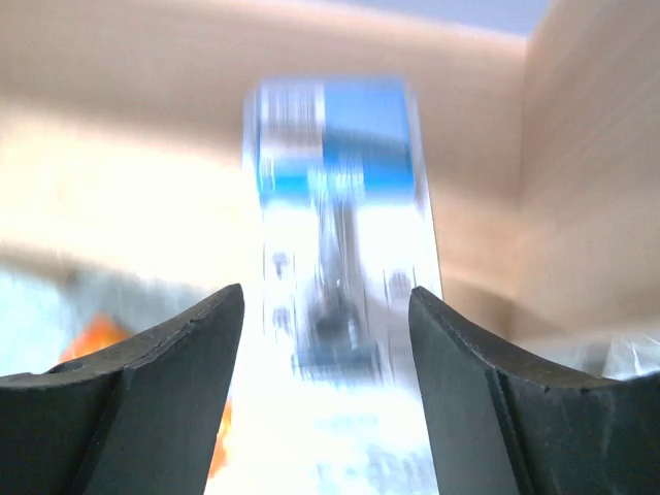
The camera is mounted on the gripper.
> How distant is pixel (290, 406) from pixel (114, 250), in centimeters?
Approximately 12.1 cm
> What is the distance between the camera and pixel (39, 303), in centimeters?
Approximately 41.1 cm
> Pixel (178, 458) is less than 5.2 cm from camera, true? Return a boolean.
False
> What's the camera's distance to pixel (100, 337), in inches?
Approximately 14.8 in
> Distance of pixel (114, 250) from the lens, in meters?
Approximately 0.210 m
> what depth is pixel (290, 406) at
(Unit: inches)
Approximately 7.4 in
